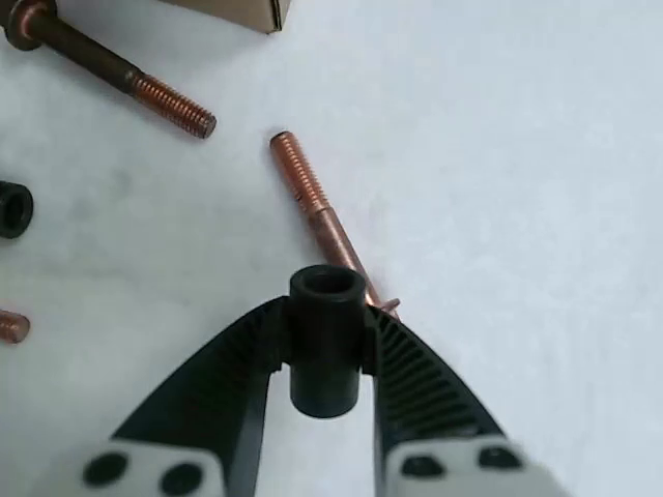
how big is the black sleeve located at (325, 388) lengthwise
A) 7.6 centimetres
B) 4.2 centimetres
B)
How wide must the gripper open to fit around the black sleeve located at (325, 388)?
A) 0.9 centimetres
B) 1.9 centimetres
B)
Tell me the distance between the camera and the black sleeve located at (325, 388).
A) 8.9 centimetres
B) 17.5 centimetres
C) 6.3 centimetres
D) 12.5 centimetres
D)
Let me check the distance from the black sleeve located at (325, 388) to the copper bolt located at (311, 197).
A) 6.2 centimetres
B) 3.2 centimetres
A)
